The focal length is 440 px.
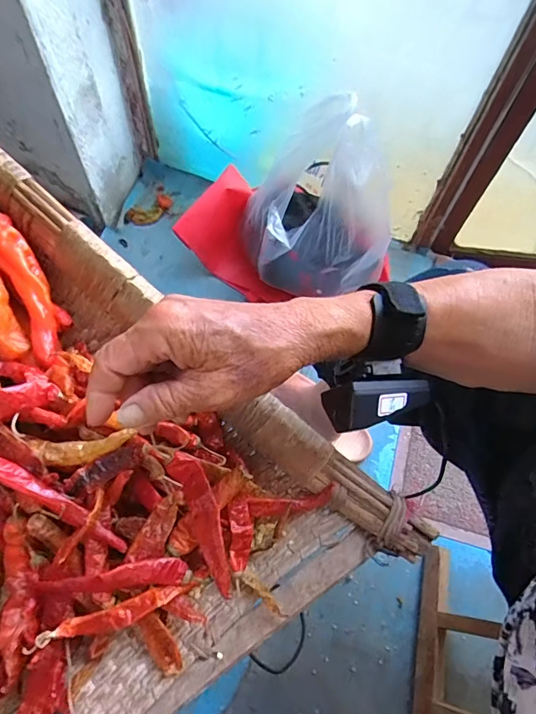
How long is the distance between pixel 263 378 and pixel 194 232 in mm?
706

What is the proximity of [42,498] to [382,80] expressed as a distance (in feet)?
3.20

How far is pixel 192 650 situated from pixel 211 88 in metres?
0.93

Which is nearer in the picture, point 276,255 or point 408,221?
point 276,255

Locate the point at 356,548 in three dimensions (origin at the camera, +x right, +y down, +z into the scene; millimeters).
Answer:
(67, 146, 323)

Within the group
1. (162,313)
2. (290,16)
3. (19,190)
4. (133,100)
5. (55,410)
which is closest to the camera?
(162,313)

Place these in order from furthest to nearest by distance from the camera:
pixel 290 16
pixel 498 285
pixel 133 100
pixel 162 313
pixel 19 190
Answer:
1. pixel 133 100
2. pixel 290 16
3. pixel 19 190
4. pixel 498 285
5. pixel 162 313

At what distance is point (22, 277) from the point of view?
33.9 centimetres

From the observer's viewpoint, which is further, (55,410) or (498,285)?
(55,410)

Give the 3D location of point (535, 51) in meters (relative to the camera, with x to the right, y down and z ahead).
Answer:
(0.338, -0.384, 0.576)

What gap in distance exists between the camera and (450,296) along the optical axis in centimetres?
27.3

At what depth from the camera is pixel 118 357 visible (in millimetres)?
229

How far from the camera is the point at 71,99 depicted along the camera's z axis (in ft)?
2.48

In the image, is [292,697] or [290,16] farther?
[290,16]

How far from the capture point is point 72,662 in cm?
28.5

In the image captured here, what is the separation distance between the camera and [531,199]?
81.9cm

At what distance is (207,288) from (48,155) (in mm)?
392

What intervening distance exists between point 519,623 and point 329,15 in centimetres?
95.2

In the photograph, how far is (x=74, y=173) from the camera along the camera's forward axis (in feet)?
2.83

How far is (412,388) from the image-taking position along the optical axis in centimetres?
28.5

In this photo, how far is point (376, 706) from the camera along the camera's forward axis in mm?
585

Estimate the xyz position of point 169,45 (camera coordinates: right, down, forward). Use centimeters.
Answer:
(-17.9, -56.4, 83.0)

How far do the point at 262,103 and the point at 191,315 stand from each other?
2.559 ft
